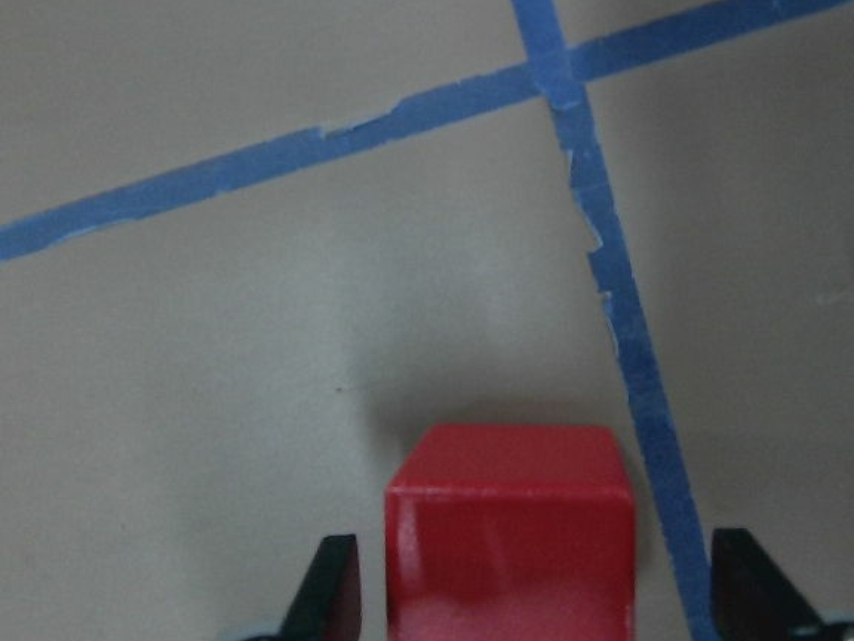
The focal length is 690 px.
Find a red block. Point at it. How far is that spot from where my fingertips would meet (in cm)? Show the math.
Where the fingertips would meet: pixel (531, 556), depth: about 16.0 cm
Red block: pixel (512, 521), depth: about 13.2 cm
Forward = object depth - fingertip depth = 13.2 - 16.0 = -2.8 cm
Right of the fingertips: about -0.6 cm
Down from the fingertips: about -1.7 cm
Straight-line distance = sqrt(forward^2 + right^2 + down^2) = sqrt((-2.8)^2 + (-0.6)^2 + (-1.7)^2) = 3.3 cm
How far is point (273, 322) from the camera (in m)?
0.187
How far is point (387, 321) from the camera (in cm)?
18.4
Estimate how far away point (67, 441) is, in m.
0.196
